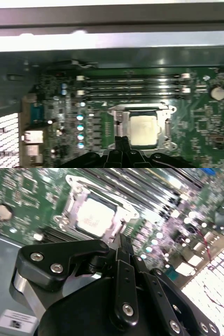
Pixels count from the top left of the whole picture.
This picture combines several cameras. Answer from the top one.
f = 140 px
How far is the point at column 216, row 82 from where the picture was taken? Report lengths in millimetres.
About 207 millimetres.
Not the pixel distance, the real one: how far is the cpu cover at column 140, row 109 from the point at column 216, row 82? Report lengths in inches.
About 4.9 inches.
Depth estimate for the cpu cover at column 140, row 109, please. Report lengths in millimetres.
About 205 millimetres.
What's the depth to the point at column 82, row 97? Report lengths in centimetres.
About 19.2 centimetres.
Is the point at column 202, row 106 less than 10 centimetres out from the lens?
No.
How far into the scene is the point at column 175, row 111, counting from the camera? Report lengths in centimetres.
About 20.7 centimetres.
